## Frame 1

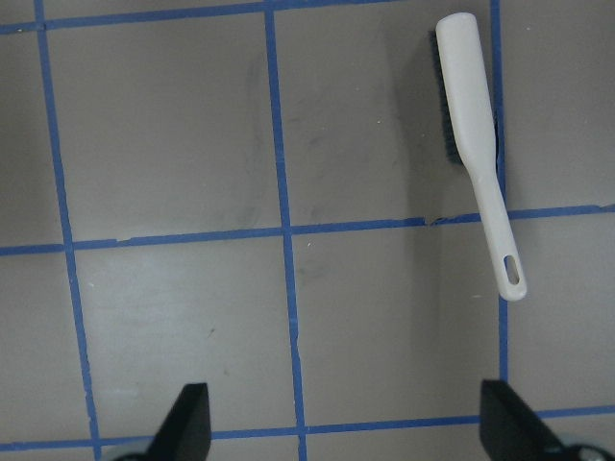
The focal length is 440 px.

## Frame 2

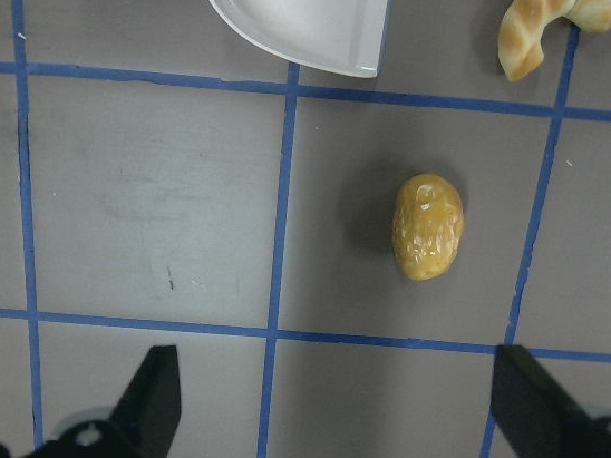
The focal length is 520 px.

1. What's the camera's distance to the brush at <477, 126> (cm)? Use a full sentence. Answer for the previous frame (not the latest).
The brush at <477, 126> is at a depth of 42.3 cm.
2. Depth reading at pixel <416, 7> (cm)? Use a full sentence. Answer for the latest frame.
The distance between the lens and pixel <416, 7> is 43.9 cm.
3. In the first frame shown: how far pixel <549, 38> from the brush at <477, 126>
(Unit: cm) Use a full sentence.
The segment joining pixel <549, 38> and the brush at <477, 126> has a length of 14.3 cm.
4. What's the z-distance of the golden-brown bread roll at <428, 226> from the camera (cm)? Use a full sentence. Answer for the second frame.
In camera coordinates, the golden-brown bread roll at <428, 226> has a depth of 43.5 cm.
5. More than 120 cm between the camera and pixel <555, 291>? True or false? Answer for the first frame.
False
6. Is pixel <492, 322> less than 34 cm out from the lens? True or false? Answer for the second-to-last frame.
False
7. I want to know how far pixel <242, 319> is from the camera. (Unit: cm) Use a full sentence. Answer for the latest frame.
Looking through the camera, pixel <242, 319> is about 49.2 cm away.
